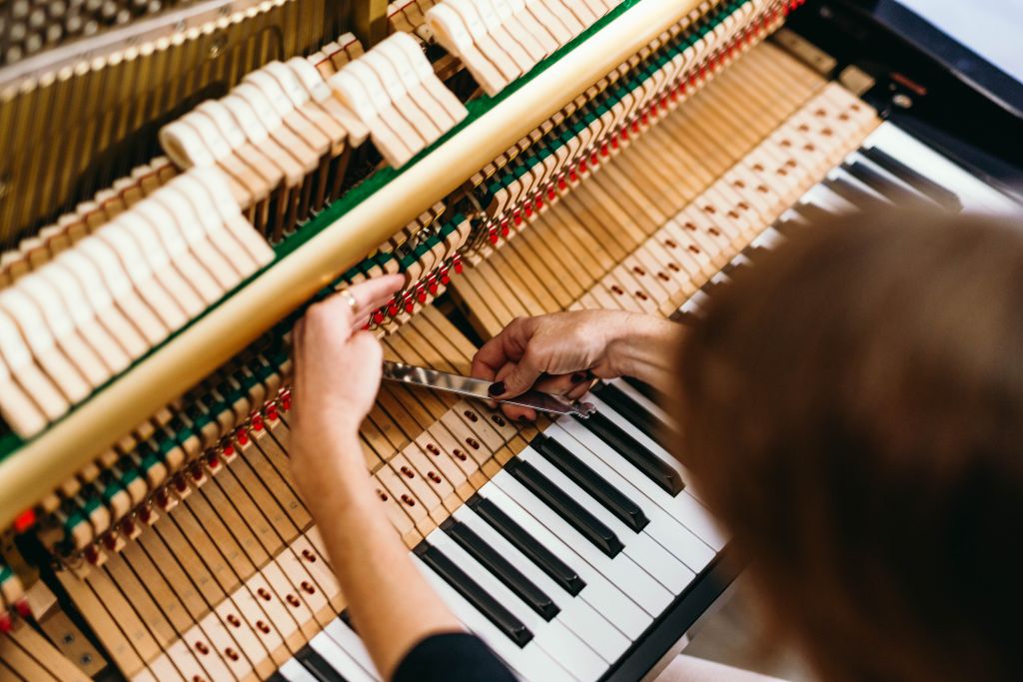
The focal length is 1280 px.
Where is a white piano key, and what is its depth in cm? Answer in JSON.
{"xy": [587, 550], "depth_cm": 87.8}
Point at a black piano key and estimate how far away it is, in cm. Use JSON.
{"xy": [474, 593], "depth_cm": 84.7}
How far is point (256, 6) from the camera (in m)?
0.728
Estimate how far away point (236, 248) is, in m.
0.697
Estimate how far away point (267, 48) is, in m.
0.755
